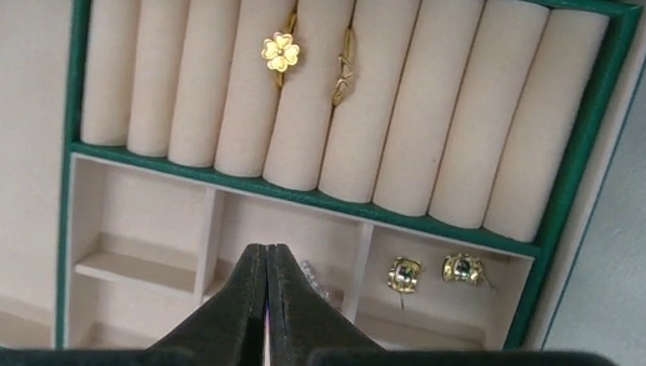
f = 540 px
I'd like the distance from the camera to the surface at (435, 214). Answer in cm.
~16.0 centimetres
Say the depth of the surface at (489, 81). Answer in cm.
~15.0 centimetres
Is the surface at (551, 345) more in the foreground than the surface at (226, 217)?
No
The surface at (502, 120) vs the surface at (50, 280), which is nearer the lens?
The surface at (502, 120)
What's the camera depth reading for the surface at (401, 121), in cm?
~15.5 centimetres
distance from the surface at (502, 120) to the surface at (226, 217), in cm?
~9.0 centimetres
